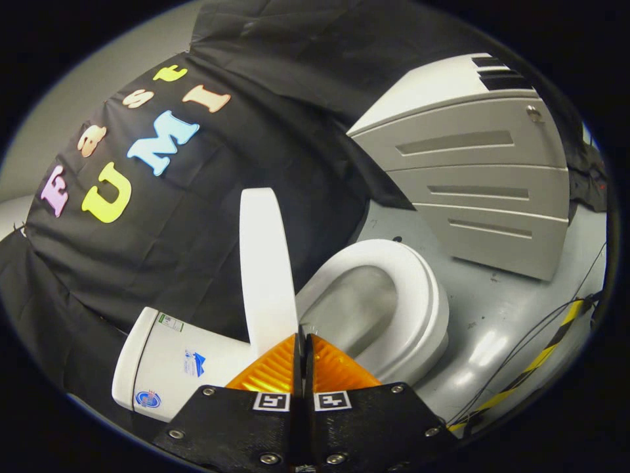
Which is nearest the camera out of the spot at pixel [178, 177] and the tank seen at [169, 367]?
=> The tank seen at [169, 367].
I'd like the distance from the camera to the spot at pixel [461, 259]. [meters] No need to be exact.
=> 0.61 meters.
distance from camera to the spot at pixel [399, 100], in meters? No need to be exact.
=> 0.30 meters.
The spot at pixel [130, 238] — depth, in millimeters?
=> 756 millimeters.
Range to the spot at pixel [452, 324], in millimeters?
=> 502 millimeters.
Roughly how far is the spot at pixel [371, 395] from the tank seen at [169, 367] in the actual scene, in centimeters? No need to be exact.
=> 43 centimeters.
